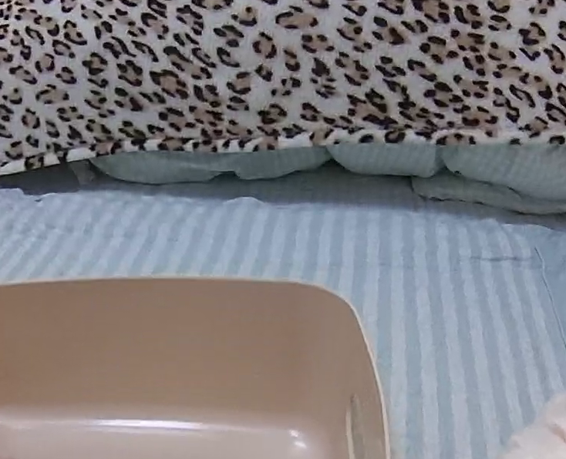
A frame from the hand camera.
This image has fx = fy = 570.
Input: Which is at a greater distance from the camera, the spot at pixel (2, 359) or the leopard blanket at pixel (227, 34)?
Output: The leopard blanket at pixel (227, 34).
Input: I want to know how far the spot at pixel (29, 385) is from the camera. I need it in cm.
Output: 37.7 cm.
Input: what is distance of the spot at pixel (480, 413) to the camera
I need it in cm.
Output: 40.4 cm.
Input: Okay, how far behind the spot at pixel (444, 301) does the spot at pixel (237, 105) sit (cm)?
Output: 11.8 cm.
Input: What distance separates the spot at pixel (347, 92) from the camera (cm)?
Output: 62.8 cm.
